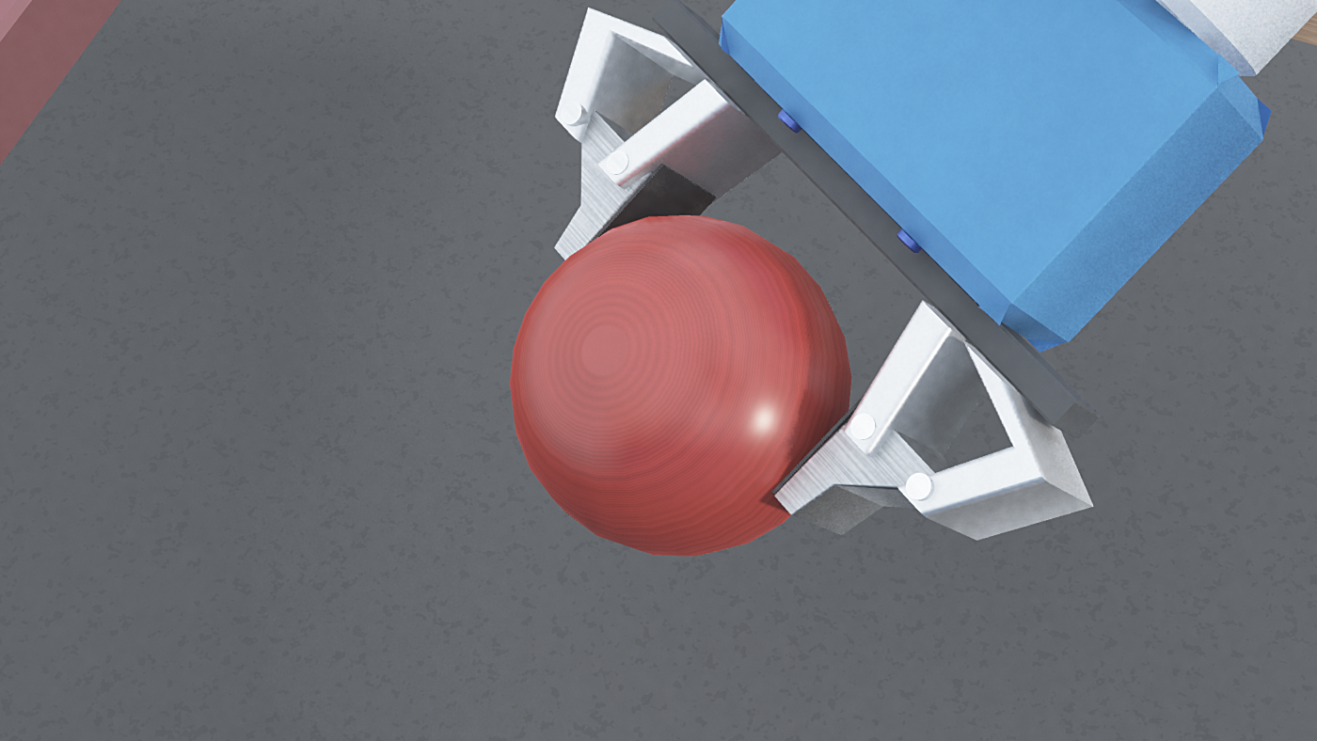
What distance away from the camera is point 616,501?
1.433 ft

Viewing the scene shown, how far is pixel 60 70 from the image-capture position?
1.272 m

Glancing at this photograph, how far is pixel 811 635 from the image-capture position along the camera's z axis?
54.2 cm

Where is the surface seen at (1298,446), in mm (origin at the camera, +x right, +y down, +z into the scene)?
(145, 17, 572)

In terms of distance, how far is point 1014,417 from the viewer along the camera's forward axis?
0.417m

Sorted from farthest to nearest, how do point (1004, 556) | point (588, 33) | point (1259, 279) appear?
point (1259, 279)
point (1004, 556)
point (588, 33)

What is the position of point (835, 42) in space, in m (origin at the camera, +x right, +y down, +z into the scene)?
(0.031, -0.058, 0.446)

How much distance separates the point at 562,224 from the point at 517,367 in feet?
0.547

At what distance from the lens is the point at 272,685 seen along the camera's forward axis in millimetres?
535

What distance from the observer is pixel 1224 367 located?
58.5cm

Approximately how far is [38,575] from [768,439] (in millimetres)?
198

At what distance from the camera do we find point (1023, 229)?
1.383 feet

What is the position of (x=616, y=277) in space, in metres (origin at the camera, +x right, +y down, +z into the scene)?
(-0.007, -0.016, 0.437)

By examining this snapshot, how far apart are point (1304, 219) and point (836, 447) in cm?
22.5

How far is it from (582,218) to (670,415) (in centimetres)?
5.6

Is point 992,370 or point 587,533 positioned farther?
point 587,533

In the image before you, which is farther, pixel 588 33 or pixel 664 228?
pixel 588 33

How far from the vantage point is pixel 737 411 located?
1.405 feet

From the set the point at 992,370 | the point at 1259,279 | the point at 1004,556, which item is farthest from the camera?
the point at 1259,279

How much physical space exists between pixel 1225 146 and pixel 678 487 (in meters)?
0.109

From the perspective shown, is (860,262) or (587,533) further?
(860,262)

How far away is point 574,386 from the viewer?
435mm

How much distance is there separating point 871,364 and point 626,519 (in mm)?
159
